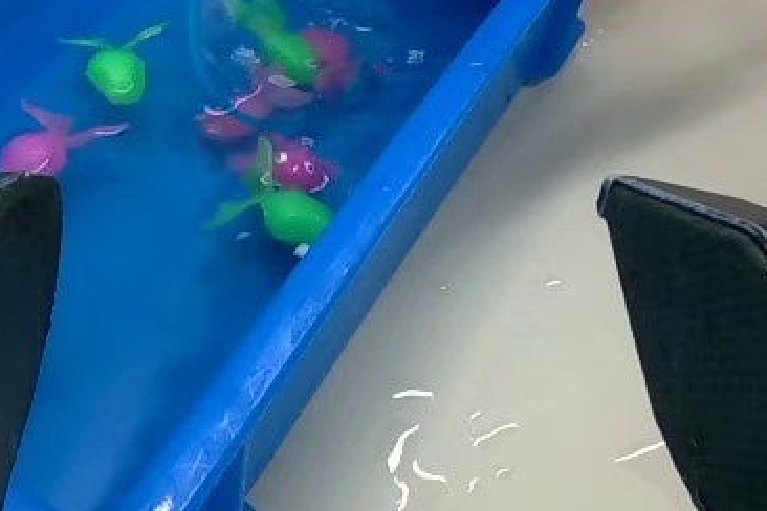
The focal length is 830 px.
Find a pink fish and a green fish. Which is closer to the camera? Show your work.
Pink fish: pixel (296, 166), depth ≈ 24.9 cm
Green fish: pixel (286, 51), depth ≈ 27.4 cm
Comparison: 24.9 < 27.4
Answer: pink fish
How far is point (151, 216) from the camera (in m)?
0.24
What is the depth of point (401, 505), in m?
0.20
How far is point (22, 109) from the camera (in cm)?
26.2
